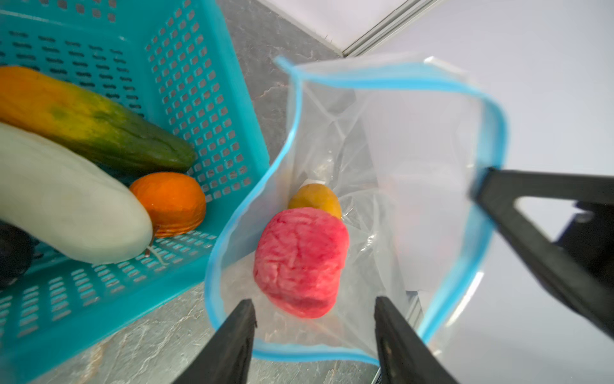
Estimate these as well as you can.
Input: Seen in this image, does the gripper lie left or right of the orange located at <169, 194>?
Output: right
Input: left or right: gripper position relative to the white radish in the image?
Output: right
Input: Does pushing the gripper 3 cm ahead make its fingertips undershoot the white radish? Return a boolean.
Output: true
